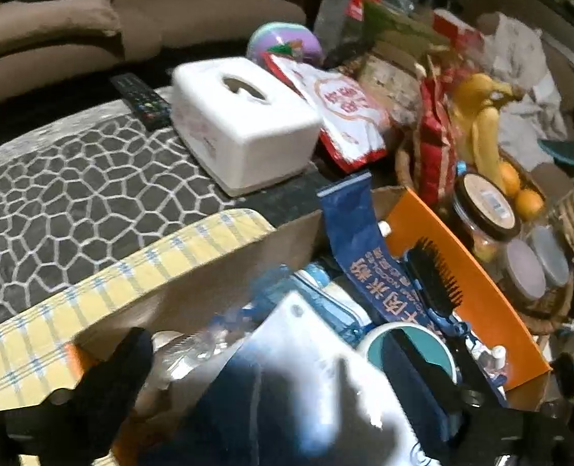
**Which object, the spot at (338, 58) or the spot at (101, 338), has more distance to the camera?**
spot at (338, 58)

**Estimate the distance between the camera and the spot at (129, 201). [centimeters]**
31.0

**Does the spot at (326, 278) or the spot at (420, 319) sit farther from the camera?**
spot at (326, 278)

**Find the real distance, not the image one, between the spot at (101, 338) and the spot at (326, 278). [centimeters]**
18.3

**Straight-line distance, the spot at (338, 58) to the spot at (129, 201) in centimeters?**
39.9

